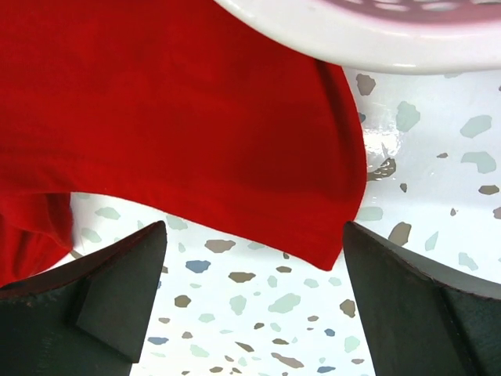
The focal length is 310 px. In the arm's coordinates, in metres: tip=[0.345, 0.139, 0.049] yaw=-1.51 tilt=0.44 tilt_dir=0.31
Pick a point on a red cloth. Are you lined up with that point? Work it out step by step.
Red cloth: at (159, 103)
Where the gripper would land: (261, 194)
Offset right in the picture ≈ -0.054 m
Offset up in the picture ≈ 0.053 m
Picture right, in the arm's axes = (cos(yaw), sin(yaw)) = (cos(-1.51), sin(-1.51)) = (0.061, -0.998)
Picture up, in the arm's axes = (-sin(yaw), cos(yaw)) = (0.998, 0.061)
Move = offset right × picture right + offset up × picture up = -0.054 × (0.061, -0.998) + 0.053 × (0.998, 0.061) = (0.050, 0.057) m
Target = tip + move = (0.345, 0.139) + (0.050, 0.057) = (0.395, 0.196) m
Distance to move = √(0.050² + 0.057²) = 0.076 m
Lined up (within 0.02 m)? 0.076 ≥ 0.02, so no
